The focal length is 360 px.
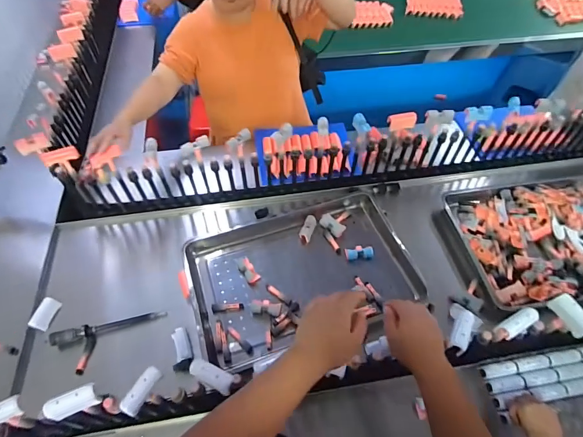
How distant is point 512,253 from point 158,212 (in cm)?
110.3

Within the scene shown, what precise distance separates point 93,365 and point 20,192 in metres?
0.903

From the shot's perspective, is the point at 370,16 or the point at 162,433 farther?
the point at 370,16

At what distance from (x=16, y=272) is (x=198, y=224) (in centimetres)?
58.8

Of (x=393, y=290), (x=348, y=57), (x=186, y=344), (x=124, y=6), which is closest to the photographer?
(x=186, y=344)

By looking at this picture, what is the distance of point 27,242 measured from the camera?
119.4 centimetres

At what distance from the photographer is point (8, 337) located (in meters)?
1.065

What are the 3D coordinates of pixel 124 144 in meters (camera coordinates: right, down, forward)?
(-0.467, -0.207, 1.005)

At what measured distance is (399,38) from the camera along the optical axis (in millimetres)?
2498

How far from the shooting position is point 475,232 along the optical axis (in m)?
1.057

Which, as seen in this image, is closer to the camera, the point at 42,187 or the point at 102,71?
the point at 42,187

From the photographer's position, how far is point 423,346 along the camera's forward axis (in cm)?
60.7

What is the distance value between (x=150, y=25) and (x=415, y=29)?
1702 millimetres

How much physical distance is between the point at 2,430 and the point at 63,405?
6.36 inches

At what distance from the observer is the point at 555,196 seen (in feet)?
3.722

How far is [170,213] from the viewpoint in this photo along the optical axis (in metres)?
1.195

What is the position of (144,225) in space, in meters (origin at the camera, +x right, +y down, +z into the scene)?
(-0.497, 0.023, 1.213)

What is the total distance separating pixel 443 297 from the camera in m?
0.982

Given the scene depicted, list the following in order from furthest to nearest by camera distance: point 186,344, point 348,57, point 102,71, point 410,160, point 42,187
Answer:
1. point 348,57
2. point 102,71
3. point 42,187
4. point 410,160
5. point 186,344

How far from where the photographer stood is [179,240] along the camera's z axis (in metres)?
1.216

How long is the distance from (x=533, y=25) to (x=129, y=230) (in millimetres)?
2559

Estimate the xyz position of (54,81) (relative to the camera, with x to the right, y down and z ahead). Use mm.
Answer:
(-779, -451, 1180)

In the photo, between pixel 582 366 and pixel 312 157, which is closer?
pixel 582 366
